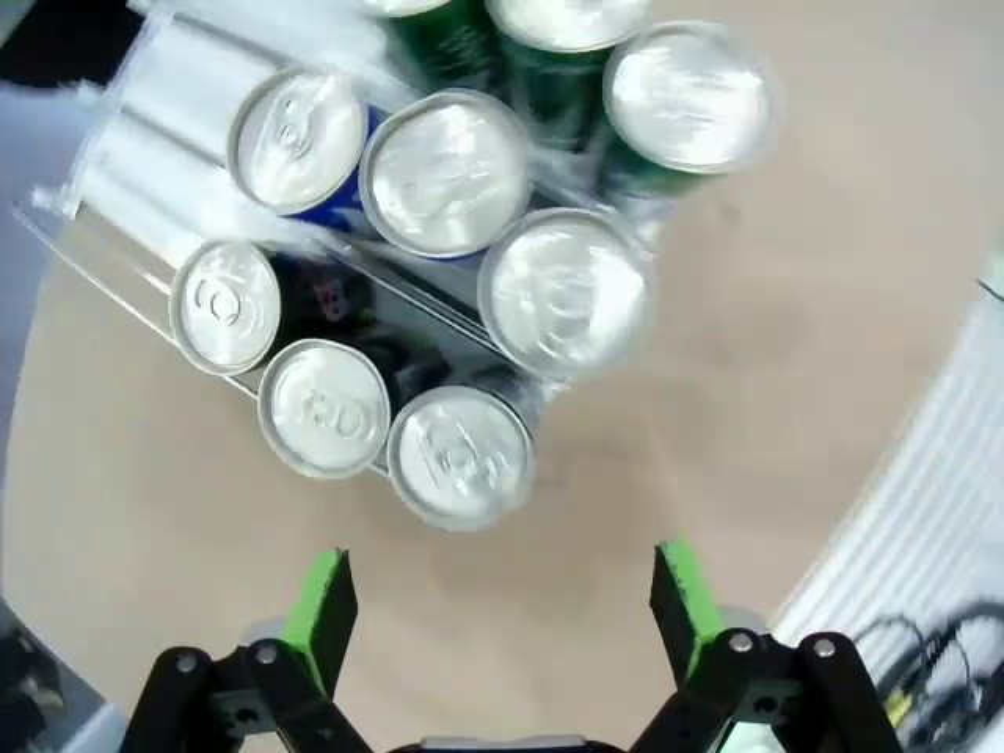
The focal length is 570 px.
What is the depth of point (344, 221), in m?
0.203
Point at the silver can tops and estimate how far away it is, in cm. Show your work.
Location: (461, 455)
Edges: (386, 458), (532, 458)
Apparent size = 532 - 386 = 146 px
Real size ≈ 5.3 cm
Depth = focal length × real size / apparent size = 570 × 5.3 / 146 = 20.7 cm
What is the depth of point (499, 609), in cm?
34.8
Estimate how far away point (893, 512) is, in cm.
45.7
